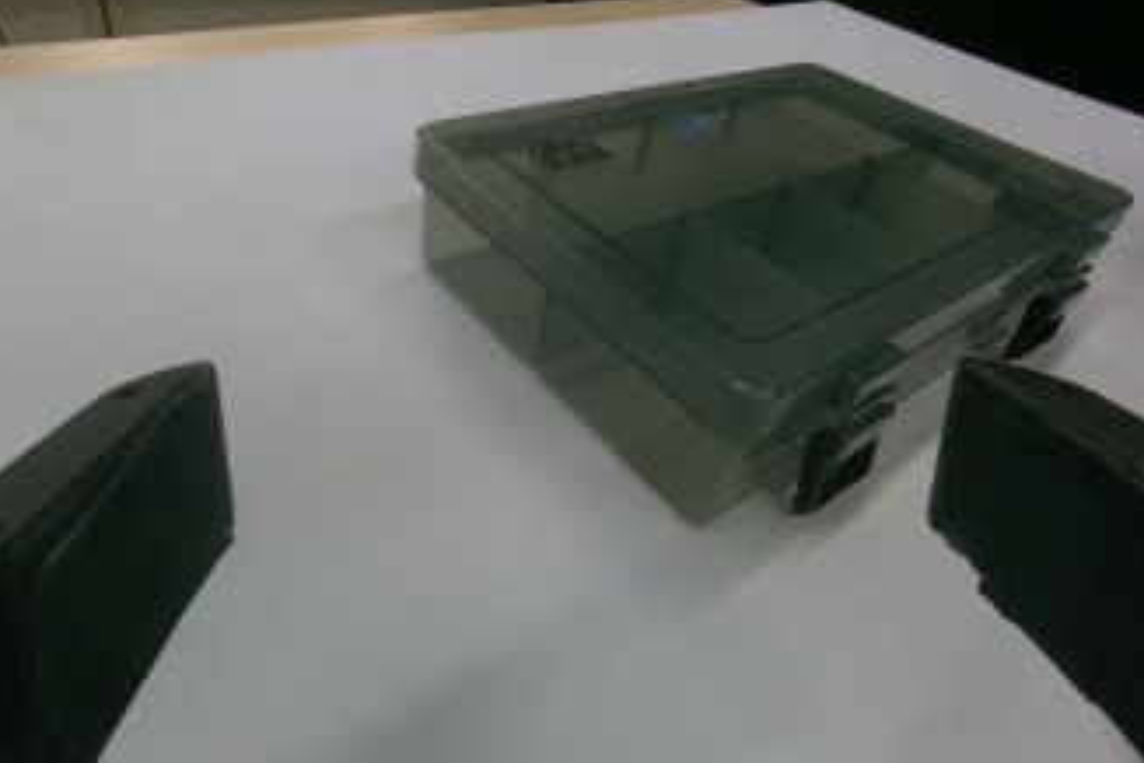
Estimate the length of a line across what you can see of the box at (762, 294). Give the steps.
Real size ≈ 19.0 cm
Edges: (497, 335), (1102, 242)
Size in the image = √((1102 − 497)² + (335 − 242)²) = 612 px
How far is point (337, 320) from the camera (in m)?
0.224
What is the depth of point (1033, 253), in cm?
21.3
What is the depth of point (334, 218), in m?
0.266
